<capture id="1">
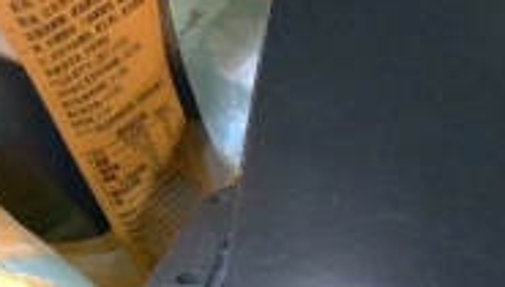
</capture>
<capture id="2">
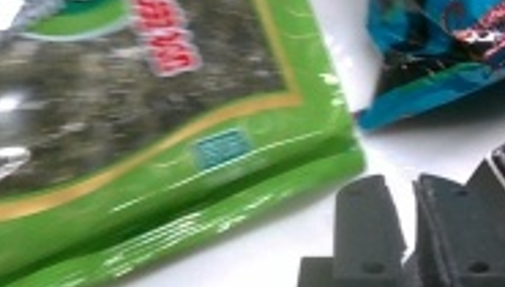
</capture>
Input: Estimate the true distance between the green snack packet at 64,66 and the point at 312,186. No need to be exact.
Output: 0.07 meters
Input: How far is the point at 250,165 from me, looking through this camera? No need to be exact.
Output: 0.14 meters
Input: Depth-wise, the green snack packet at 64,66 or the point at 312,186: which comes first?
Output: the green snack packet at 64,66
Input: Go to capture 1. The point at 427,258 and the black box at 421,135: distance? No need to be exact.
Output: 0.02 meters
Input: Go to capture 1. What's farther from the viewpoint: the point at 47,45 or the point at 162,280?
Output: the point at 47,45
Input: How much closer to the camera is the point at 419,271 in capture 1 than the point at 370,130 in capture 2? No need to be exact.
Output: 0.10 meters
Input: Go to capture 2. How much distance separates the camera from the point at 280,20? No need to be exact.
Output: 0.15 meters
